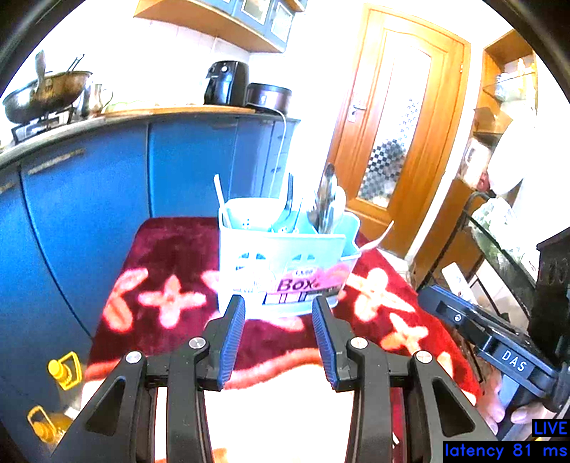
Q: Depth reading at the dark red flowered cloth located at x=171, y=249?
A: Approx. 38.3 centimetres.
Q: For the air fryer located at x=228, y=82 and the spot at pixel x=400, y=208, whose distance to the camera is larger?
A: The spot at pixel x=400, y=208.
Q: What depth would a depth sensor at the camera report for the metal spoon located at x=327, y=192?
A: Approx. 28.4 centimetres.
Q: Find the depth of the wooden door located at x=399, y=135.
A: Approx. 123.6 centimetres.
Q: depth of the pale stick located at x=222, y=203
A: Approx. 25.0 centimetres.
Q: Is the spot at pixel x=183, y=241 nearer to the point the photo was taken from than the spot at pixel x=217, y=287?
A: No.
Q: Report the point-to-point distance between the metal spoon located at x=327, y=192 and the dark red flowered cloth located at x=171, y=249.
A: Approx. 29.8 centimetres.
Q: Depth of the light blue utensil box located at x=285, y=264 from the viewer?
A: Approx. 25.5 centimetres.
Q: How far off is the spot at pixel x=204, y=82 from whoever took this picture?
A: Approx. 84.3 centimetres.
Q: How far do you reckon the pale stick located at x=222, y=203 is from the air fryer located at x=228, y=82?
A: Approx. 102.9 centimetres.
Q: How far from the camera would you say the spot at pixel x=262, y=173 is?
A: Approx. 130.0 centimetres.
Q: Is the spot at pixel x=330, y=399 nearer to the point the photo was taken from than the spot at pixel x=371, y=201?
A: Yes.
